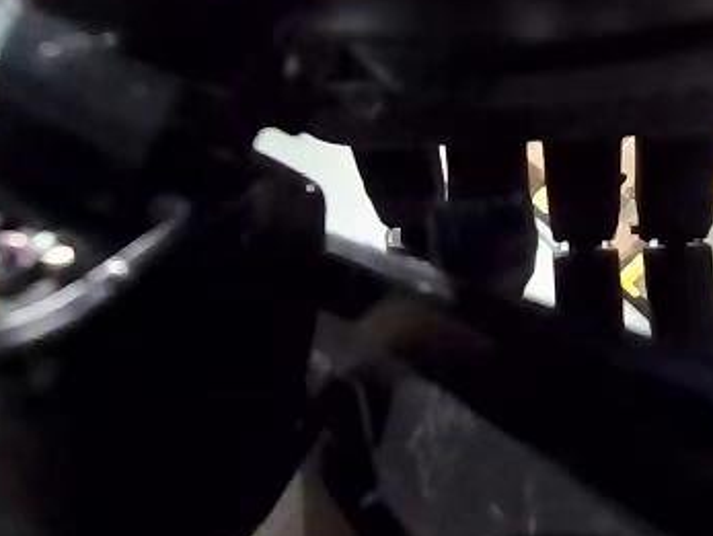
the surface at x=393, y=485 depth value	7.3cm.
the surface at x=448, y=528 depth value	6.8cm.
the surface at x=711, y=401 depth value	5.5cm.
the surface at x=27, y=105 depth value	6.5cm.
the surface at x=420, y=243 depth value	10.6cm.
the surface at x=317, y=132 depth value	6.7cm.
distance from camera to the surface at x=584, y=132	6.4cm.
